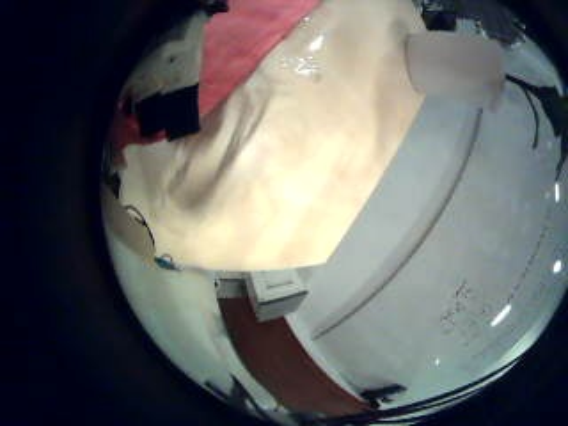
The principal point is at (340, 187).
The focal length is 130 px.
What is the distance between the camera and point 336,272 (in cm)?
84.6

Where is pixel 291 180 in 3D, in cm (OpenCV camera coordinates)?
(-7.2, -1.1, 19.0)

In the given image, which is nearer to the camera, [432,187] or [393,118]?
[393,118]

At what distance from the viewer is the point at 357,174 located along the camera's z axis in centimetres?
27.5

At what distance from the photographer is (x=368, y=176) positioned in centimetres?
30.1

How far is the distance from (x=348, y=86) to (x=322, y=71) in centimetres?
4.8

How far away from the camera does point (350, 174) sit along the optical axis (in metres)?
0.261

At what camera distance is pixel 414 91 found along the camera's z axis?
26.3cm

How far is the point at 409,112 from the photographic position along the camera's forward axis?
0.288 meters

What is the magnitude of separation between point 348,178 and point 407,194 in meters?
0.562

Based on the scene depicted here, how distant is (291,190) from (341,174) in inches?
3.77

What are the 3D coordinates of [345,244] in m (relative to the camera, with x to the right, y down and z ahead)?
(0.028, 0.380, 0.853)

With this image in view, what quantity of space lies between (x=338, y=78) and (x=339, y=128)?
7.4 centimetres

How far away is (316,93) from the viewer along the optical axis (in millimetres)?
150

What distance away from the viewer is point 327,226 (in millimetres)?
294

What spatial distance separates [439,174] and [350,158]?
2.063 feet

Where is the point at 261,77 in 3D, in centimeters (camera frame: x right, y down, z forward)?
(-8.6, -12.0, 10.3)

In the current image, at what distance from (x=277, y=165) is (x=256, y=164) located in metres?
0.028

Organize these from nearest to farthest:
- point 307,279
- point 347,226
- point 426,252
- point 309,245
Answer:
point 309,245
point 347,226
point 426,252
point 307,279

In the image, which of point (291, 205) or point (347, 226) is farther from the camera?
point (347, 226)

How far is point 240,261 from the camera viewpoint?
7.43 inches

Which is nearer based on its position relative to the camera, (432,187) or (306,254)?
(306,254)

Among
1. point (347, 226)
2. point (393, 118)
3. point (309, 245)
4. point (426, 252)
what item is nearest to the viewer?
point (393, 118)
